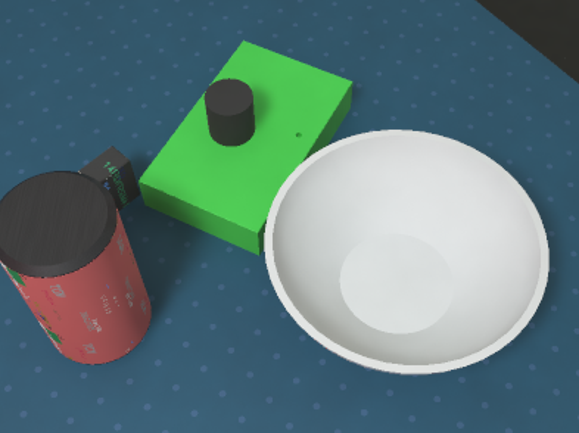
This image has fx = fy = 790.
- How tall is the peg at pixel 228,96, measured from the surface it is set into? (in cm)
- 3.3 centimetres
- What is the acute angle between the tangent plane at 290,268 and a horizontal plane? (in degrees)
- 53°
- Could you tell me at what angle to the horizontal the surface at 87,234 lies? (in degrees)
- 0°
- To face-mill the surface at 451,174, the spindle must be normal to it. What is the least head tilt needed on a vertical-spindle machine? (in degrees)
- 55°
